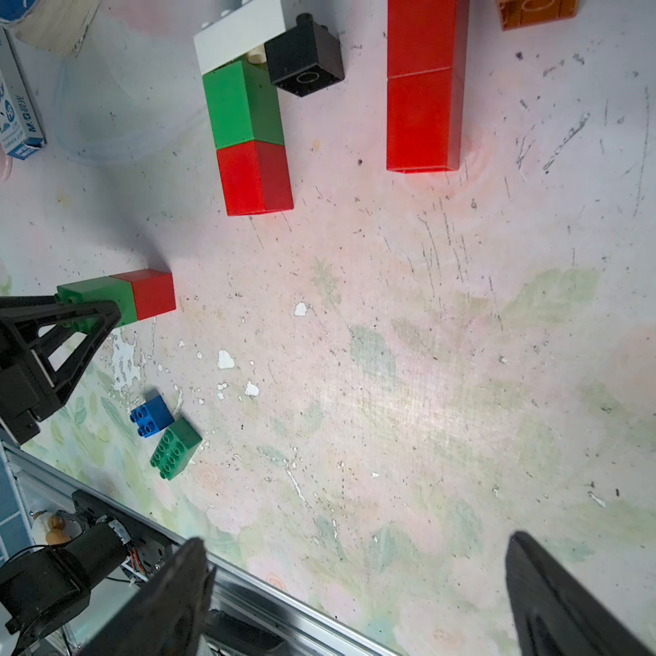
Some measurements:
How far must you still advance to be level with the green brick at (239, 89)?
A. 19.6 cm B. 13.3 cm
A.
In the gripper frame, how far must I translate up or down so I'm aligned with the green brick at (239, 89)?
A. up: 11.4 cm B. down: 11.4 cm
A.
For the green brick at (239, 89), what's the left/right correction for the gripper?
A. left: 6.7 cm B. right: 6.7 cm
A.
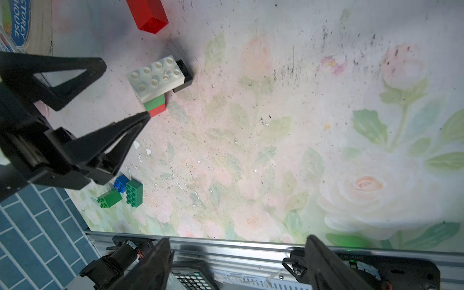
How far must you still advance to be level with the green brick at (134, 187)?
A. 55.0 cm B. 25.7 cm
B.
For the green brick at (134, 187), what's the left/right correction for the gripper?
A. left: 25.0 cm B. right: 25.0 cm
A.
